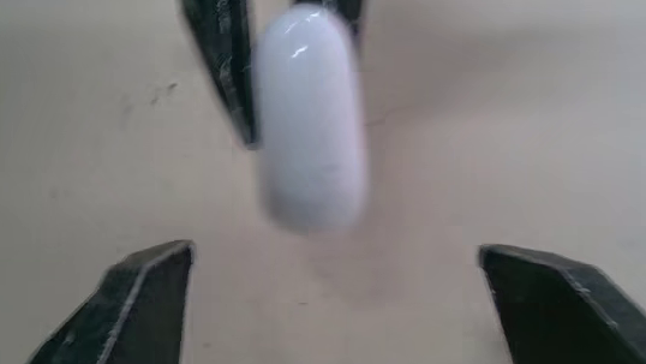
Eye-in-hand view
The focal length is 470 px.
The longest visible dimension of the white earbud is 5.0 centimeters.
A gripper closing on the white earbud needs an opening of about 2.3 centimeters.
The depth of the white earbud is 9.9 centimeters.
